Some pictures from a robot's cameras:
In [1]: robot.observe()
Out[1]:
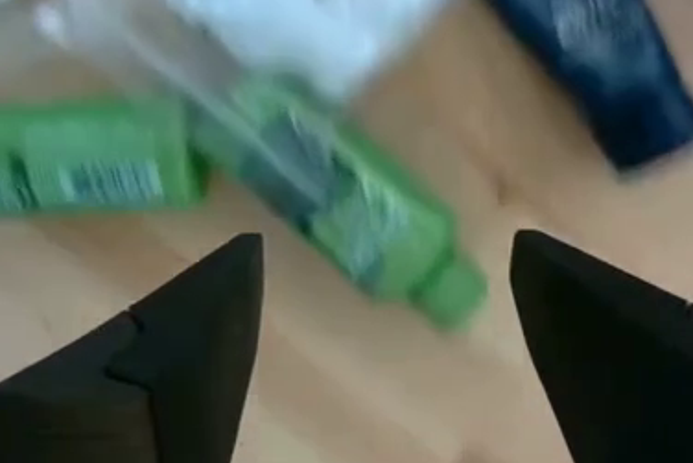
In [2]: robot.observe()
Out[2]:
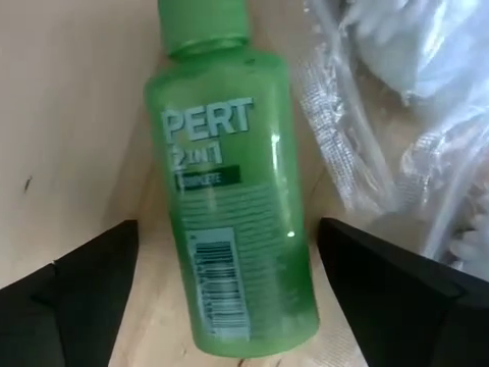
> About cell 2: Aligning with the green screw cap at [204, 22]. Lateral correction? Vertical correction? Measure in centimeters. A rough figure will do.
Left by 1 cm; up by 6 cm
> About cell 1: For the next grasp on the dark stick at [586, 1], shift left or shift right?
Right
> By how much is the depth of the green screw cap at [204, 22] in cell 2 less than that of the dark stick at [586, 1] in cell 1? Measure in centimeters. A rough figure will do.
9 cm
